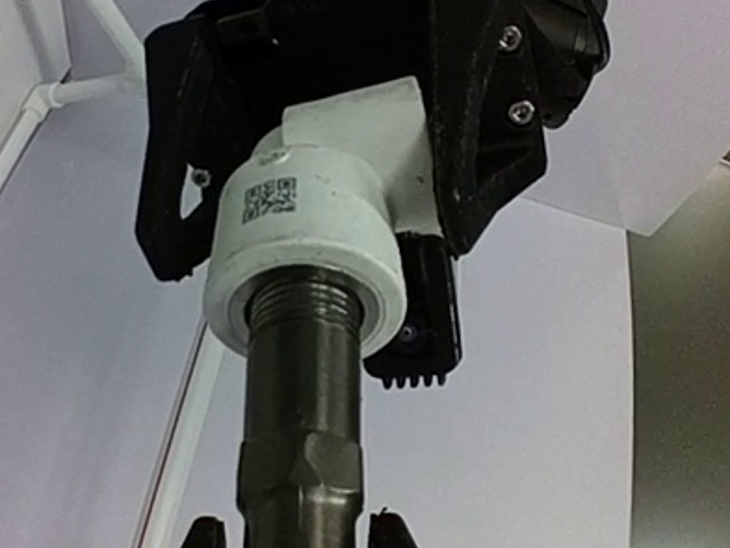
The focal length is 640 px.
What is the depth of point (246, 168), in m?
0.13
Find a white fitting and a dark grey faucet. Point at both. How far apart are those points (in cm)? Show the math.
White fitting: pixel (314, 225), depth ~ 11.2 cm
Dark grey faucet: pixel (299, 441), depth ~ 9.1 cm
Gap in the image plane ~ 3.2 cm
Depth gap = 11.2 - 9.1 = 2.1 cm
Distance = sqrt(gap in the image plane**2 + depth gap**2) = sqrt(3.2**2 + 2.1**2) = 3.8 cm
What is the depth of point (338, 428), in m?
0.10
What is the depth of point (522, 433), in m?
0.76
